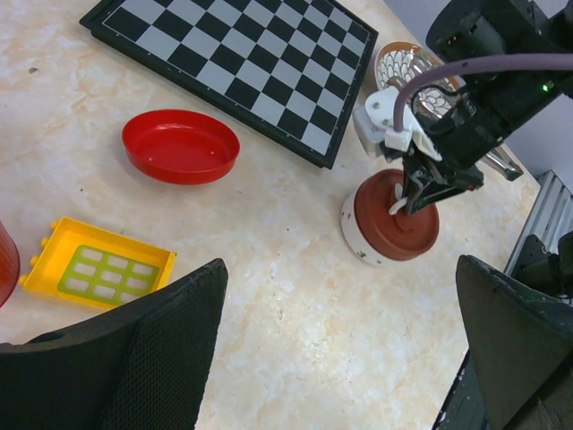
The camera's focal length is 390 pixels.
1. If an object at the centre and the lid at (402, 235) were listed from left to right, would the lid be listed after or before the centre object?
After.
2. Would the right arm have the shorter reach to the lid, if arms stood at the photo's left and right edges?
Yes.
